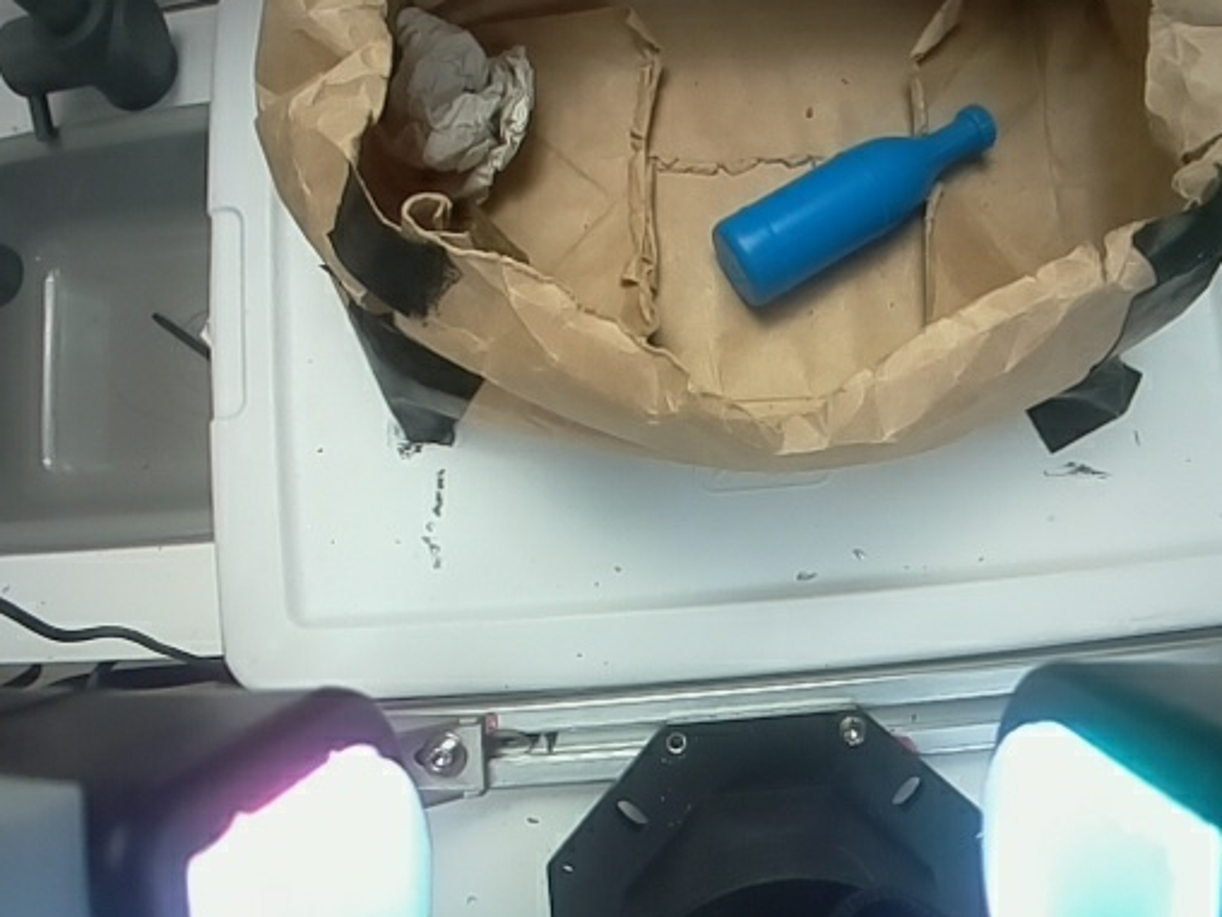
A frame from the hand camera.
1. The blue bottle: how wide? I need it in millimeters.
roughly 33 mm
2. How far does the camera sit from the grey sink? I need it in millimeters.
roughly 311 mm
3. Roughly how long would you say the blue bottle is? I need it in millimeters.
roughly 114 mm
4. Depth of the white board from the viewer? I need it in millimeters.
roughly 290 mm
